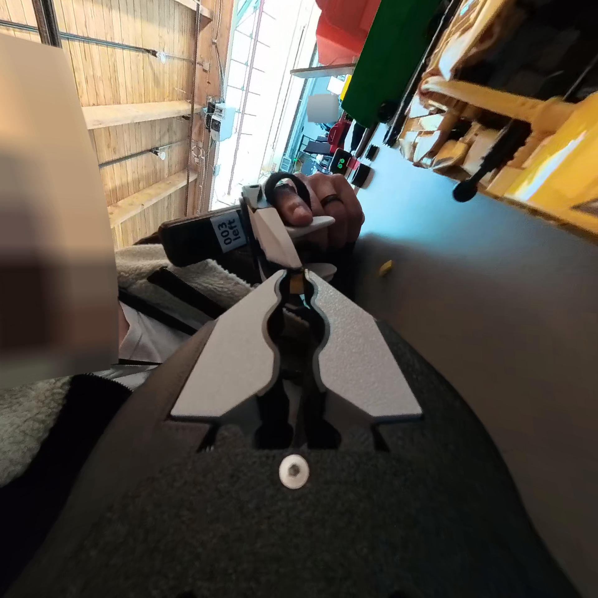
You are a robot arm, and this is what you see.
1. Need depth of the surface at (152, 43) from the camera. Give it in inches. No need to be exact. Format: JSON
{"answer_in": 133}
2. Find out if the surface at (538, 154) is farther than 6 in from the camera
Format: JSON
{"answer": false}
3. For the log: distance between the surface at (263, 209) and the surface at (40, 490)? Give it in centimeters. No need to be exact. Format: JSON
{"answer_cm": 32}
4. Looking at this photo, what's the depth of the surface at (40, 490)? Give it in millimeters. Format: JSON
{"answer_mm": 228}
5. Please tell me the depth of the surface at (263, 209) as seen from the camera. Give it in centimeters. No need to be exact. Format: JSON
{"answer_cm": 17}
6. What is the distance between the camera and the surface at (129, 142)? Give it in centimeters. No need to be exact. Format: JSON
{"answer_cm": 368}
